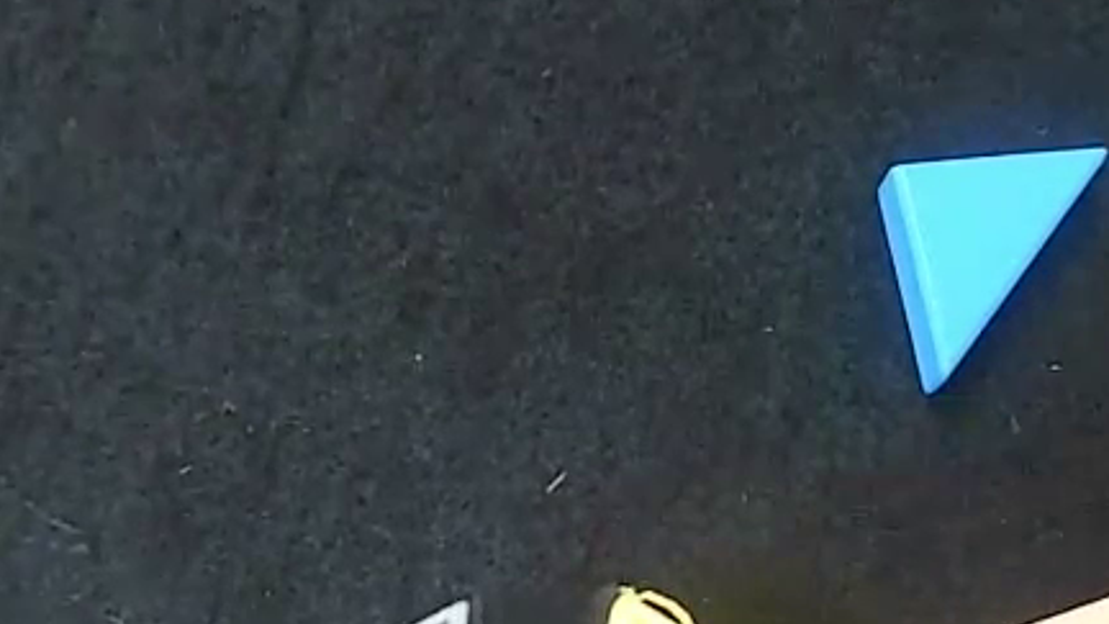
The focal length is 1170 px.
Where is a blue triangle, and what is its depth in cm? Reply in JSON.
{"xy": [981, 247], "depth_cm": 16.6}
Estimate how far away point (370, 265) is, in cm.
17.3
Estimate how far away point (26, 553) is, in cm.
15.9
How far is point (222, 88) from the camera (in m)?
0.182
